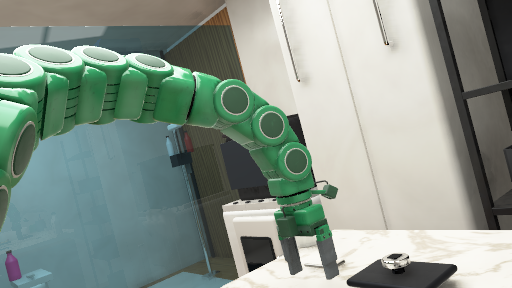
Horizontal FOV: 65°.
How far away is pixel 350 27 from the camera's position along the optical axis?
1.540 meters

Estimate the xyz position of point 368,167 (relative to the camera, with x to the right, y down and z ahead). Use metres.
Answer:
(0.444, 0.093, 1.600)

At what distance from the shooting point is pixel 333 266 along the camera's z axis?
2.450 feet

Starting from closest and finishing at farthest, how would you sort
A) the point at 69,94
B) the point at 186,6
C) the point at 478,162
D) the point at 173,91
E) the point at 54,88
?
1. the point at 54,88
2. the point at 69,94
3. the point at 173,91
4. the point at 478,162
5. the point at 186,6

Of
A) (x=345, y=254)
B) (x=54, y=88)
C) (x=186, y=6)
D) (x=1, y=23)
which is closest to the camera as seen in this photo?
(x=54, y=88)

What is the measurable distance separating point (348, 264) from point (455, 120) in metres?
0.749

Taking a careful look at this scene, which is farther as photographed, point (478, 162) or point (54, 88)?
point (478, 162)

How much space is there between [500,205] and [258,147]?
2.806 feet

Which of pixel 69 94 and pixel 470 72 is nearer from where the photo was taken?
pixel 69 94

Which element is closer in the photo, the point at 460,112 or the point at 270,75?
the point at 460,112

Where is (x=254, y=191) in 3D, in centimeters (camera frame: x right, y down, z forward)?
(-0.8, 26.9, 229.2)

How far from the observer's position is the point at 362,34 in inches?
59.31

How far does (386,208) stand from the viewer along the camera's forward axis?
157.2cm

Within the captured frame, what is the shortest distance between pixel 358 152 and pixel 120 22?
3.070 m

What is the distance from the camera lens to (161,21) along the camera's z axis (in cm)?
412.3

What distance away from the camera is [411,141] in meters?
1.439

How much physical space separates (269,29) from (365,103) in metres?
2.137

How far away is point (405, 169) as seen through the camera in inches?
58.19

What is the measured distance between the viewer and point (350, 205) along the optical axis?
1705 mm

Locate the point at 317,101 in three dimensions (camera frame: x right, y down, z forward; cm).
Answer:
(26.3, -18.2, 173.4)

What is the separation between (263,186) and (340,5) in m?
1.054

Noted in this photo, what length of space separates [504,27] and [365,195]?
77.6 centimetres

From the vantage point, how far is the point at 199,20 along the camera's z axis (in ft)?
14.369
